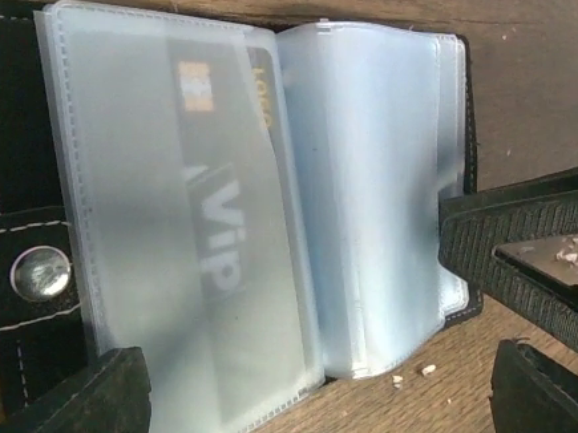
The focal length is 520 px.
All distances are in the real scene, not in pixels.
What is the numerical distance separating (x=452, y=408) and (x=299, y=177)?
0.113 m

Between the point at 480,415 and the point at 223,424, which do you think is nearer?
the point at 223,424

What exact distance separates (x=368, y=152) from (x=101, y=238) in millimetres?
76

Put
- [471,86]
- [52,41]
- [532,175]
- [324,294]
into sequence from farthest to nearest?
1. [532,175]
2. [471,86]
3. [324,294]
4. [52,41]

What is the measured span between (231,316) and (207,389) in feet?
0.054

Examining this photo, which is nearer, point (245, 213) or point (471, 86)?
point (245, 213)

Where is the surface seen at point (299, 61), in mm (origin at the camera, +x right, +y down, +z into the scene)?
(3, -41, 137)

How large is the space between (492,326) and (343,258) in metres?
0.098

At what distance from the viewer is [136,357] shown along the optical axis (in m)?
0.094

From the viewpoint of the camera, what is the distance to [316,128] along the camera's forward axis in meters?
0.140

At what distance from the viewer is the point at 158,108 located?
110 millimetres

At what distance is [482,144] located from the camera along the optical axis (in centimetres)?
20.4

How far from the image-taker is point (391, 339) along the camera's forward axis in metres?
0.150

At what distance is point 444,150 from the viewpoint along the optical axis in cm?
16.9

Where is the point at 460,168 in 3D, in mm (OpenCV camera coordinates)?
(60, -17, 178)

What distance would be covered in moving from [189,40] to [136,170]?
32mm

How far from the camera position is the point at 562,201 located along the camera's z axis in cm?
13.4

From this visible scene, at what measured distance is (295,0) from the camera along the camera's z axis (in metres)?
0.150

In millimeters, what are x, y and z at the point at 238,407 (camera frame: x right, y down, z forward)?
(-12, 44, 123)

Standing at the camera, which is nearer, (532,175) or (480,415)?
(480,415)

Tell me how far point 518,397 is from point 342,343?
6.7cm

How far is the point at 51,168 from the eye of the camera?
11.0cm

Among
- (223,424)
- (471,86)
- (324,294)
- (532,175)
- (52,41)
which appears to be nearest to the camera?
(52,41)
